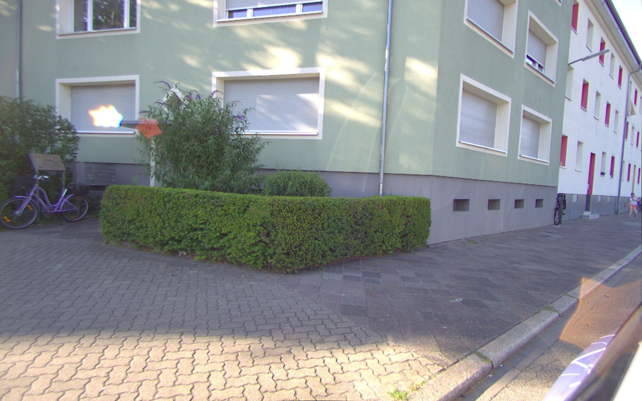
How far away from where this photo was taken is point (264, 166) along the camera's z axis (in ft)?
28.5

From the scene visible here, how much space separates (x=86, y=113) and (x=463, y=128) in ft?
37.6

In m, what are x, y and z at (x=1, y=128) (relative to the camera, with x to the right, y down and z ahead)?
(-6.94, -1.44, 7.32)

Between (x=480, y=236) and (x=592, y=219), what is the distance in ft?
37.4

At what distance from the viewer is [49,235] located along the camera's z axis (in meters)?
6.41

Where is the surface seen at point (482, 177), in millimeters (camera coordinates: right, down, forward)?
(4659, -512, 9310)

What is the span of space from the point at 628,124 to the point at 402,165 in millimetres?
26149

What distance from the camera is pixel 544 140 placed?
42.1 feet

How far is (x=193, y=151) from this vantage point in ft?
19.9

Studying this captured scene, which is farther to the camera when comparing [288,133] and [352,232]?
[288,133]

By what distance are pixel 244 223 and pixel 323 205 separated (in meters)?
1.24

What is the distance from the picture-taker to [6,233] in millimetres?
6271

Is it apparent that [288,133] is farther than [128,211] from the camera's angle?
Yes

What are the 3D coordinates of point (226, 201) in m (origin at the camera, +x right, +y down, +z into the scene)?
(-1.35, 0.06, 4.95)

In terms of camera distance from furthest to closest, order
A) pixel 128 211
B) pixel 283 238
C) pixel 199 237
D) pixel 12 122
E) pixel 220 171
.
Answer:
pixel 12 122
pixel 220 171
pixel 128 211
pixel 199 237
pixel 283 238

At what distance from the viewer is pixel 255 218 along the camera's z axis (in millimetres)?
4832

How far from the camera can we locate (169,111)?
575 cm

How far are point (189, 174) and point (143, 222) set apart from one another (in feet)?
4.06

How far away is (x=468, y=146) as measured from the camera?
8598 millimetres

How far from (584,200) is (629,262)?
502 inches

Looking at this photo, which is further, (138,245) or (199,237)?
(138,245)

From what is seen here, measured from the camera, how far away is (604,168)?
20.0 meters

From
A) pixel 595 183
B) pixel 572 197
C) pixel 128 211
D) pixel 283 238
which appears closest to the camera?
pixel 283 238
